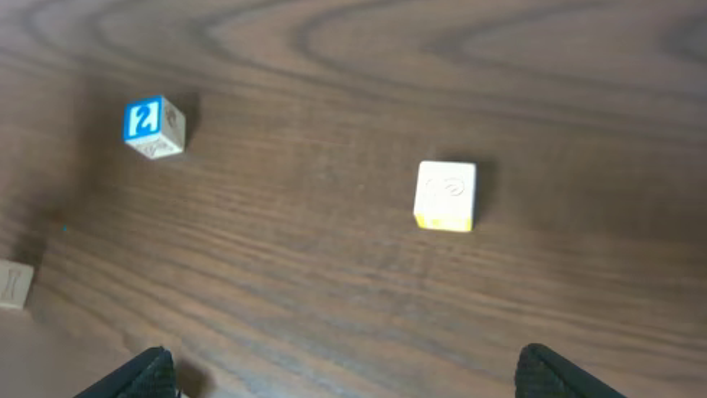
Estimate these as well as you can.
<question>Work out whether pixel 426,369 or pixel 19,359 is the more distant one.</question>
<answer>pixel 19,359</answer>
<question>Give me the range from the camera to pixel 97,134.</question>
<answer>14.2 inches</answer>
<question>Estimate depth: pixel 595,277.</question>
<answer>9.7 inches</answer>
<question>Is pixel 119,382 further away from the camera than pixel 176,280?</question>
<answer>no</answer>
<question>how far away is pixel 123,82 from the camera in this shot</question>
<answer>14.7 inches</answer>
